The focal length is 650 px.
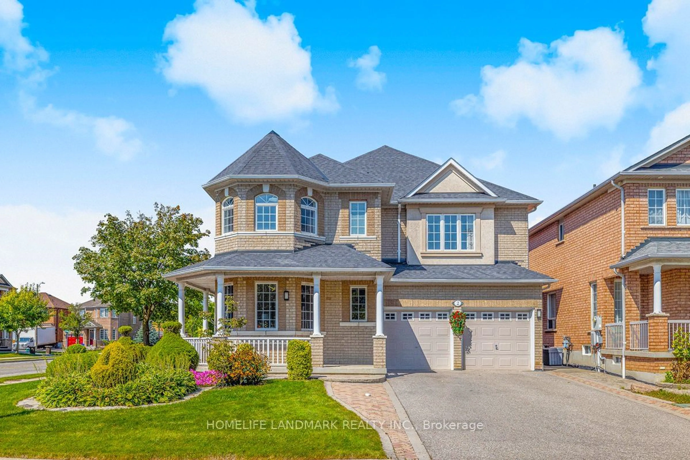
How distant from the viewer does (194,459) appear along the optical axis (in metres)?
9.31

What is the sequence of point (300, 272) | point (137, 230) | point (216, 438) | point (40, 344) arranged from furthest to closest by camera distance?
point (40, 344) → point (137, 230) → point (300, 272) → point (216, 438)

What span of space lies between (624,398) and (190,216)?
25303 mm

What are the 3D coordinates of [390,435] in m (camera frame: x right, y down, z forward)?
(0.77, 3.44, 10.83)

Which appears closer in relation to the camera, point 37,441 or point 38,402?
point 37,441

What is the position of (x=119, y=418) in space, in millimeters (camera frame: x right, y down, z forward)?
(-4264, 3566, 12281)

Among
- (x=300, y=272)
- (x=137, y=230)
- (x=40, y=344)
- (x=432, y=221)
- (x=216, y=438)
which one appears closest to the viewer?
(x=216, y=438)

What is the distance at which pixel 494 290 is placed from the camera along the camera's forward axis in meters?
22.4

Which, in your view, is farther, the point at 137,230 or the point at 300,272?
the point at 137,230

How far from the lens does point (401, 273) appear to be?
894 inches

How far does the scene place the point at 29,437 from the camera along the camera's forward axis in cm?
1075

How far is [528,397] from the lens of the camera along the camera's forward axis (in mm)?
15258

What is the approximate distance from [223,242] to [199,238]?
526 inches

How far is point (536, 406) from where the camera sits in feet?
45.6

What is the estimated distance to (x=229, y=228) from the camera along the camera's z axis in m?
22.4

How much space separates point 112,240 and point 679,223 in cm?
2686

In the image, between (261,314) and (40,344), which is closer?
(261,314)

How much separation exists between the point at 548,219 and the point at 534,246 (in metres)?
3.49

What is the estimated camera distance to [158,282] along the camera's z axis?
33719 mm

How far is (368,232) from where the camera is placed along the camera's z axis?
23.0 meters

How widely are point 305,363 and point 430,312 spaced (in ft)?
21.0

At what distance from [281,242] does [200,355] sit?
4.52 meters

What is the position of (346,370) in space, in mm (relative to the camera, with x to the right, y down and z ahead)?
(55, 4053, 18750)
